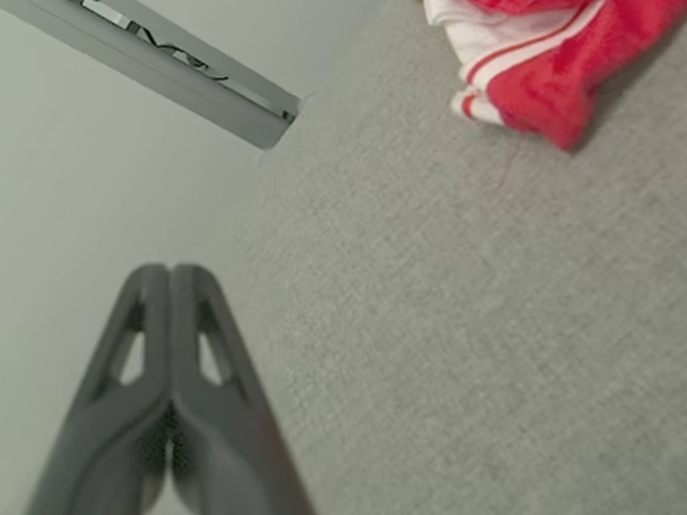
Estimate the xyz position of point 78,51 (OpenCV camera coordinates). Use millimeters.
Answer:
(-244, -194, 664)

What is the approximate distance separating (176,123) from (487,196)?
52.7 centimetres

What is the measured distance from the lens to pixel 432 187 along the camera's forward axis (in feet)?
0.943

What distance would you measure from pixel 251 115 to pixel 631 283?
585 millimetres

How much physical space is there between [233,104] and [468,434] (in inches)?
22.45

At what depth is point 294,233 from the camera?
36.1 centimetres

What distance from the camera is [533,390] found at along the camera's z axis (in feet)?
0.706

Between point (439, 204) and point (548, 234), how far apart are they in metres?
0.052

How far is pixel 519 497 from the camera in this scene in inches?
8.05

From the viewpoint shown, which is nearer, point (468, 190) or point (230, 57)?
point (468, 190)

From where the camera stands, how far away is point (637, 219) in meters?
0.214

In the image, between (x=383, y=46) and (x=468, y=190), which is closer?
(x=468, y=190)

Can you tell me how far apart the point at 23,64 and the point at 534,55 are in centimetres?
55.8

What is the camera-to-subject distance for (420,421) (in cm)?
23.9

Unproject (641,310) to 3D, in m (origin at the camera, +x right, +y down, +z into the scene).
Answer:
(0.070, 0.013, 0.202)

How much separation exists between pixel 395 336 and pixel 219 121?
52.4cm

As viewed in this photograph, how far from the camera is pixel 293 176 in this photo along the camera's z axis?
0.402m

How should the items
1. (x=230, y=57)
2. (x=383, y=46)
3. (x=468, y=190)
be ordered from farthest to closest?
(x=230, y=57), (x=383, y=46), (x=468, y=190)

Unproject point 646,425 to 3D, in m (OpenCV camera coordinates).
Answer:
(0.067, 0.038, 0.189)

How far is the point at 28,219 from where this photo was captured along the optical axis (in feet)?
2.469

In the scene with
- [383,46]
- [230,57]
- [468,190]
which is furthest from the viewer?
[230,57]

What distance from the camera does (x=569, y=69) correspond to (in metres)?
0.231
